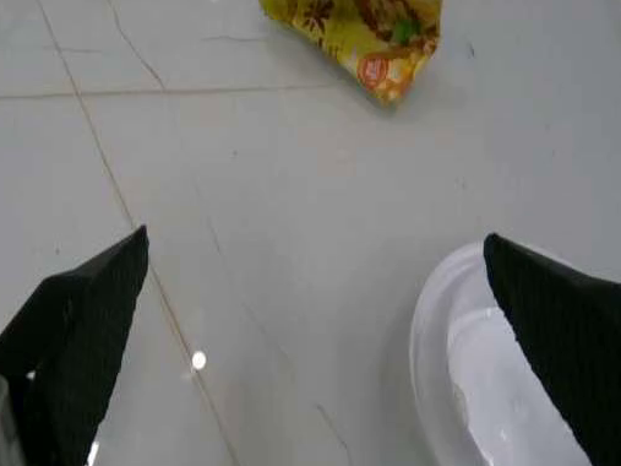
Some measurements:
Depth reading at the counter @ (192, 162)? Give it in m. A rough figure will do.
Answer: 0.20
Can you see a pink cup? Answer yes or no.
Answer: no
Where in the image do you see the shiny foil snack wrapper, and how far from the camera (in m)?
Answer: (358, 1), 0.23 metres
